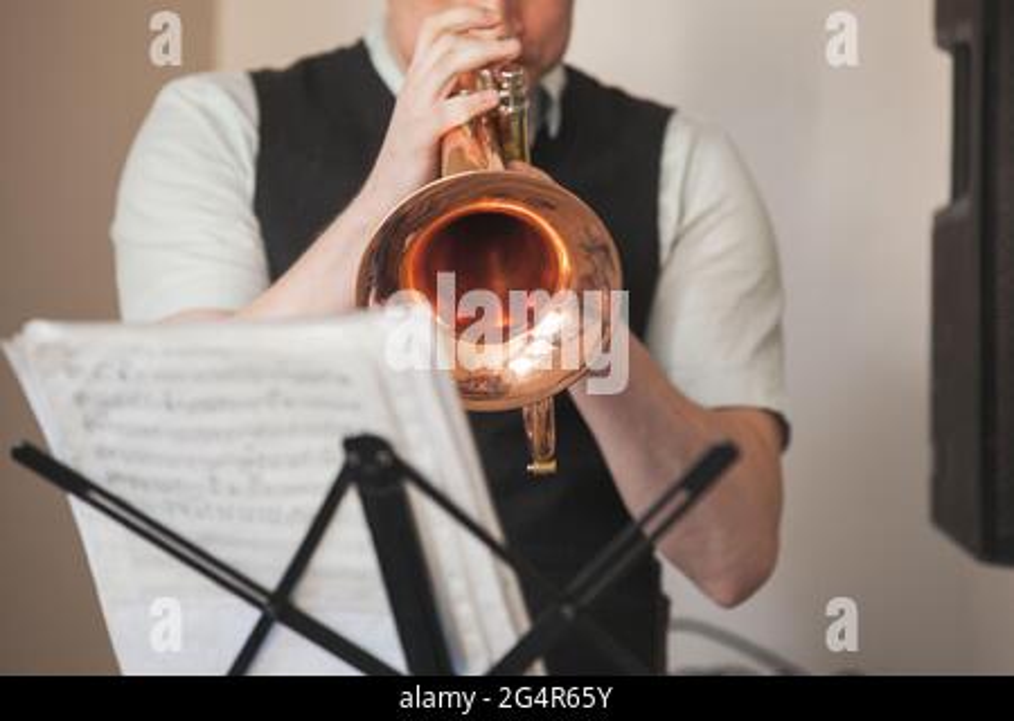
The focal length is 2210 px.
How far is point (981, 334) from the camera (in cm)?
133.1
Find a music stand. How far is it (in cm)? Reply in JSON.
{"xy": [404, 557], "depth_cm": 111.1}
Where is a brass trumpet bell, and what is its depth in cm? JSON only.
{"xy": [496, 264], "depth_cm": 145.2}
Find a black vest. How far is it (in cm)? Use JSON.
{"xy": [600, 174], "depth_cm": 179.5}
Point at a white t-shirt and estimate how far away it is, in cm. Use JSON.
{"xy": [230, 266], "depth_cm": 169.7}
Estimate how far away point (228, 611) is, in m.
1.190
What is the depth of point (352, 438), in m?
1.094
